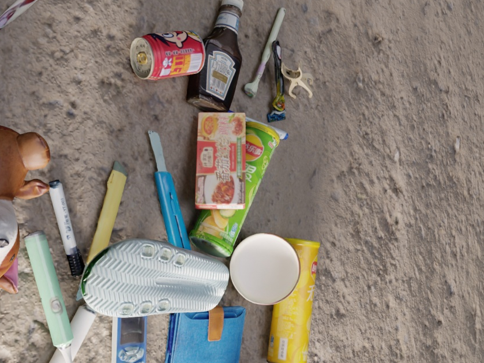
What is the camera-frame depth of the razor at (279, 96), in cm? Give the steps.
Opposite edges: (276, 40), (276, 121)
Real span across the line of sight ≈ 14.3 cm
Span in the image = 121 - 40 = 81 px
Focal length ≈ 530 px
Distance = focal length * real span / span in the image = 530 * 14.3 / 81 = 93.6 cm
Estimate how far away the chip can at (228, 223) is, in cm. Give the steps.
Opposite edges: (263, 123), (206, 253)
Real span across the line of sight ≈ 22.6 cm
Span in the image = sqrt((263 - 206)^2 + (253 - 123)^2) = 142 px
Distance = focal length * real span / span in the image = 530 * 22.6 / 142 = 84.4 cm
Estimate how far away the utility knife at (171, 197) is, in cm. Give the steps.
Opposite edges: (149, 131), (180, 247)
Real span across the line of sight ≈ 18.1 cm
Span in the image = sqrt((180 - 149)^2 + (247 - 131)^2) = 120 px
Distance = focal length * real span / span in the image = 530 * 18.1 / 120 = 79.9 cm
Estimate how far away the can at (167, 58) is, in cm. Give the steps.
Opposite edges: (129, 59), (205, 52)
Real span across the line of sight ≈ 11.1 cm
Span in the image = sqrt((205 - 129)^2 + (59 - 52)^2) = 76 px
Distance = focal length * real span / span in the image = 530 * 11.1 / 76 = 77.4 cm
